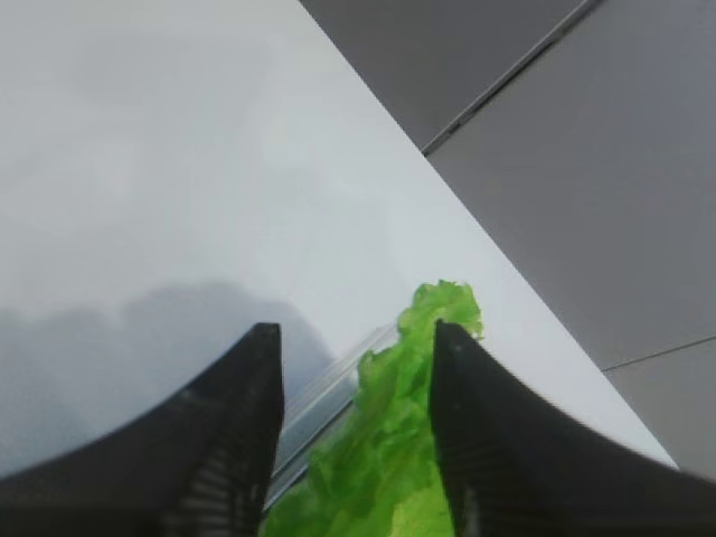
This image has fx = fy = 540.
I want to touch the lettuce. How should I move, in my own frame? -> 0.3 centimetres to the right, 3.1 centimetres down, 0.4 centimetres back
